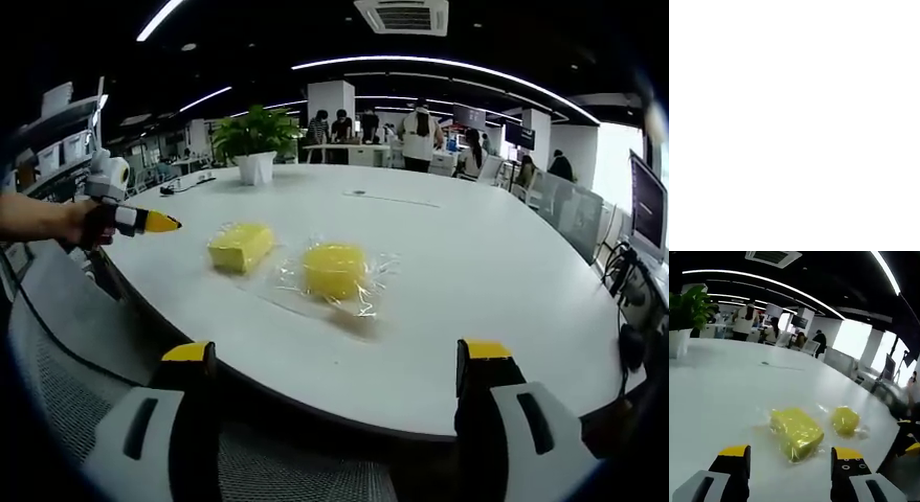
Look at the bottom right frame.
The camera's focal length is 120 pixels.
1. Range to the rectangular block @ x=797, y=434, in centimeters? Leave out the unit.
18.3
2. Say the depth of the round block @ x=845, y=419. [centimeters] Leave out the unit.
27.5
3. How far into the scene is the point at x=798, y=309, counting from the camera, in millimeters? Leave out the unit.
5982
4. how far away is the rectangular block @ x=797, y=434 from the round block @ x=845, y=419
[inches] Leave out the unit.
6.1
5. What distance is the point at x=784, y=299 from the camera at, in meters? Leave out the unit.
5.288
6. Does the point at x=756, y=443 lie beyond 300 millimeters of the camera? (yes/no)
no
